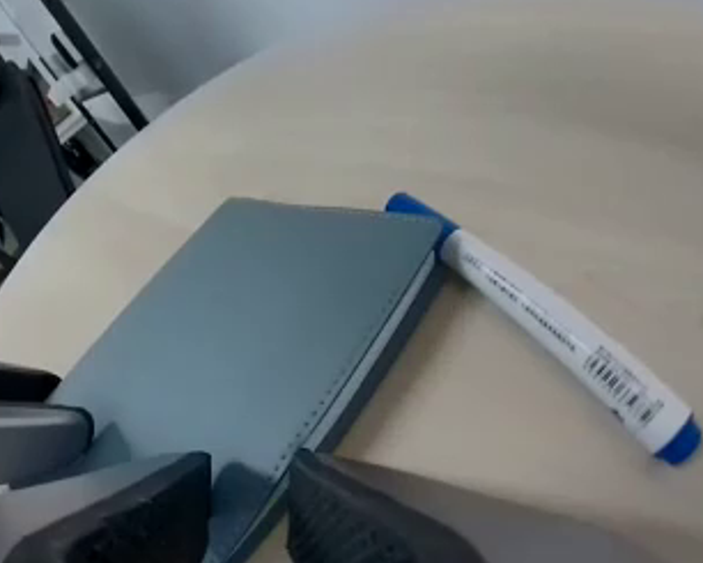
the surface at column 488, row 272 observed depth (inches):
5.3
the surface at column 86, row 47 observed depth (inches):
25.0
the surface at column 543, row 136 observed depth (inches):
7.8
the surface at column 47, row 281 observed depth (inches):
11.6
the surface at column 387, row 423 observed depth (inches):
4.6
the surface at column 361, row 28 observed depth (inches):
20.8
